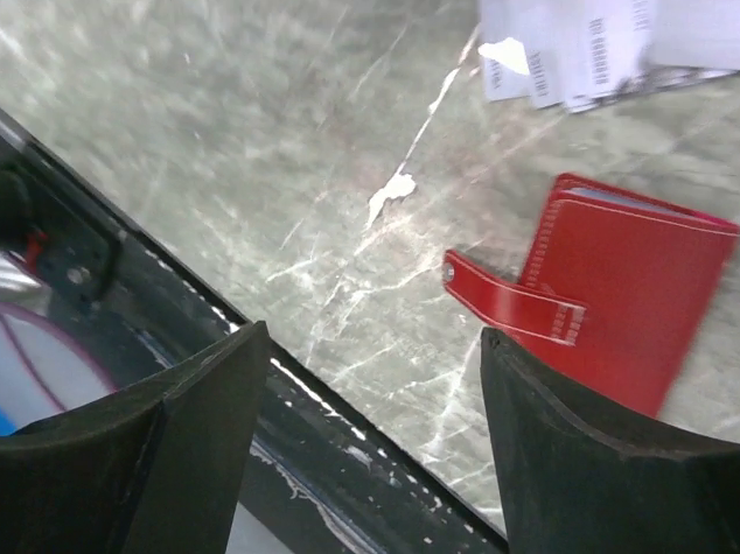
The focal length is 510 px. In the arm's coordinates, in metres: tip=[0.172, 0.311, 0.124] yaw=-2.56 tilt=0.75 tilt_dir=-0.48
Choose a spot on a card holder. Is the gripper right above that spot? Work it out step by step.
Card holder: pixel (602, 308)
Going straight down, the gripper lands at: (467, 267)
Gap right in the picture ≈ 0.060 m
Gap up in the picture ≈ -0.011 m
Picture right, in the arm's axes = (cos(yaw), sin(yaw)) = (cos(-2.56), sin(-2.56)) = (-0.836, -0.549)
Picture up, in the arm's axes = (-sin(yaw), cos(yaw)) = (0.549, -0.836)
Move = gap right * picture right + gap up * picture up = 0.060 * (-0.836, -0.549) + (-0.011) * (0.549, -0.836) = (-0.056, -0.024) m
Target = tip + move = (0.172, 0.311) + (-0.056, -0.024) = (0.116, 0.287) m
Distance to move = sqrt((-0.056)^2 + (-0.024)^2) = 0.061 m
Lined up (within 0.02 m)? 0.061 >= 0.02, so no
